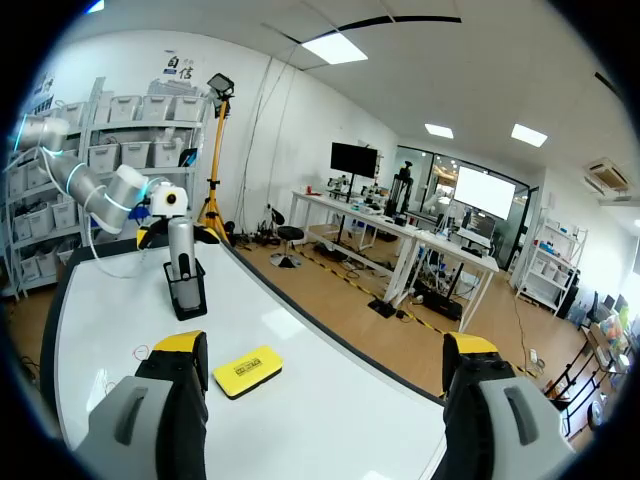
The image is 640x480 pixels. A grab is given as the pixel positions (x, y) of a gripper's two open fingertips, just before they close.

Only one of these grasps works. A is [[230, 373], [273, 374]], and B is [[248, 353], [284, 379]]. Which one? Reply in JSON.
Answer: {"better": "B", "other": "too_narrow"}

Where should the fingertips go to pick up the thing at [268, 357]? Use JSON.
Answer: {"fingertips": [[237, 356], [258, 399]]}

